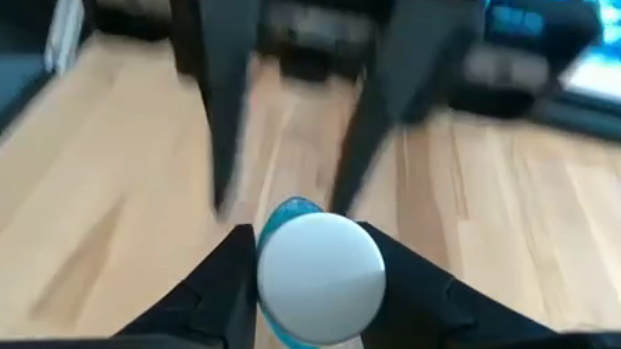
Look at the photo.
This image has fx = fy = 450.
[request] Which is at a greater distance from the camera, the surface at 516,238 or the surface at 272,295?
[reply] The surface at 516,238, by depth.
[request] Please identify which of the surface at 385,319 and the surface at 153,274 is nearest the camera.
[reply] The surface at 385,319, by the look of it.
[request] Which one is more in the foreground, the surface at 353,175 or the white cap at 320,277?
[reply] Looks like the white cap at 320,277.
[request] If I'm looking through this camera, how far away is the surface at 225,0?
[reply] It's about 14 cm away.
